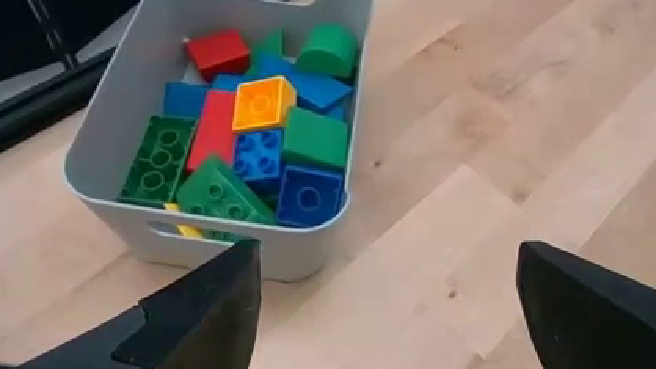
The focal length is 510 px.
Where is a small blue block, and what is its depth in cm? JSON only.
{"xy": [256, 145], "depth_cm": 30.5}
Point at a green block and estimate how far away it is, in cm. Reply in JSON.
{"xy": [316, 134], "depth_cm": 30.3}
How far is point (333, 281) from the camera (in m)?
0.307
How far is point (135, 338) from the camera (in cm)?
6.7
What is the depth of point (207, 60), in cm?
36.1
